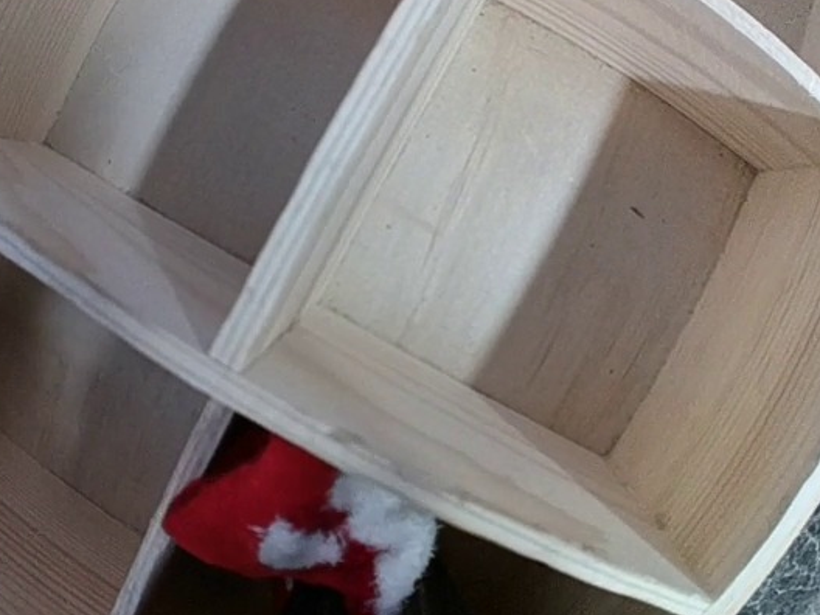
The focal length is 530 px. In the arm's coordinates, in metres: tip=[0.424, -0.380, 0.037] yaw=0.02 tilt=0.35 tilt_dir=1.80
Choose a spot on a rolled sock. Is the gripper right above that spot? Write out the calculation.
Rolled sock: pixel (274, 517)
Going straight down, the gripper lands at: (378, 509)
Error right in the image ≈ -0.009 m
Error up in the image ≈ 0.025 m
Image right, in the arm's axes = (cos(yaw), sin(yaw)) = (cos(0.02), sin(0.02)) = (1.000, 0.020)
Image up, in the arm's axes = (-sin(yaw), cos(yaw)) = (-0.020, 1.000)
Move = error right · image right + error up · image up = -0.009 · (1.000, 0.020) + 0.025 · (-0.020, 1.000) = (-0.009, 0.025) m
New position = tip + move = (0.424, -0.380) + (-0.009, 0.025) = (0.415, -0.355) m
Length of the move = √((-0.009)² + 0.025²) = 0.027 m
Lined up (within 0.02 m)? 0.027 ≥ 0.02, so no
